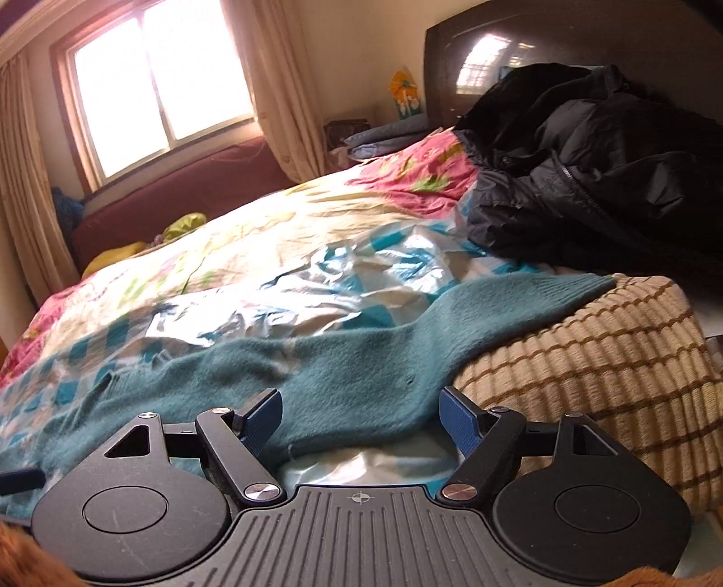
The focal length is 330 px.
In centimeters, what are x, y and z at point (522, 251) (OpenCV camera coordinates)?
(20.7, -7.9, 39.9)

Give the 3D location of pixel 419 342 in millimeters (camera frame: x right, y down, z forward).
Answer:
(54, 29, 321)

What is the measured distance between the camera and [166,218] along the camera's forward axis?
1.855 meters

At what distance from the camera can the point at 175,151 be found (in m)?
1.861

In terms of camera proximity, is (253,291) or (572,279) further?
(253,291)

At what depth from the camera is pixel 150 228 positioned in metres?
1.846

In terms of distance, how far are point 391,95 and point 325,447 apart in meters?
2.001

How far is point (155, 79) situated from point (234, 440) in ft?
8.825

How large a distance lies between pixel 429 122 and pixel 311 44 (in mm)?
1187

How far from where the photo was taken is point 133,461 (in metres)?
0.056

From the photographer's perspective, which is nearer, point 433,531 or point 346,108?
point 433,531

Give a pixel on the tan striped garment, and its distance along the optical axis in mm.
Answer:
[588,375], 156 mm

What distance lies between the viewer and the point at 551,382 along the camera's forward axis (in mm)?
164

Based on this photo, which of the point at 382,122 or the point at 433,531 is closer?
the point at 433,531

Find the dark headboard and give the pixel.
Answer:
[542,49]

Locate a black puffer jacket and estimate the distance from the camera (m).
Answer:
(596,171), 0.285 m

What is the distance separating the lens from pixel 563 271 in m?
0.368

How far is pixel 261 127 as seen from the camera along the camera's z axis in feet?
5.832

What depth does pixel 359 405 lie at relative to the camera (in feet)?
0.942

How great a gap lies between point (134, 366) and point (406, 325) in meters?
0.400
